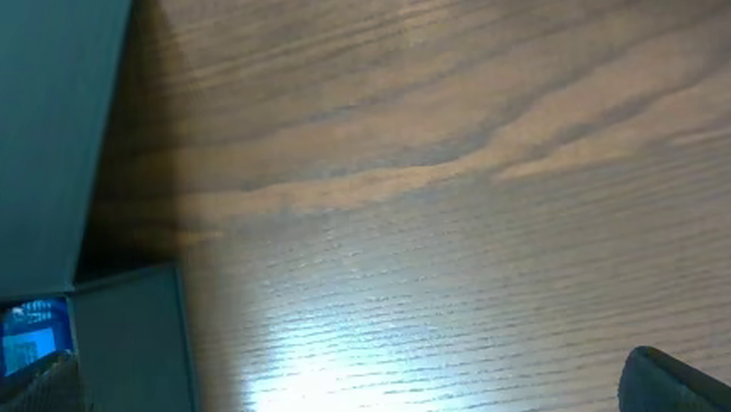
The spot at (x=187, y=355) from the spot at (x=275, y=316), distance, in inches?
I get 2.1 inches.
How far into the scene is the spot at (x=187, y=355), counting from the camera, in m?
Depth: 0.290 metres.
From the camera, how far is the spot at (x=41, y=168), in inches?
The spot at (x=41, y=168) sits about 9.4 inches away.
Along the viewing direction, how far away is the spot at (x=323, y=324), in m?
Its depth is about 0.277 metres.
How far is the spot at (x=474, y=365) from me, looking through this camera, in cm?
Estimated at 26.4 centimetres.
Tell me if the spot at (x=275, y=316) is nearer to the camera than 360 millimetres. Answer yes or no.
yes
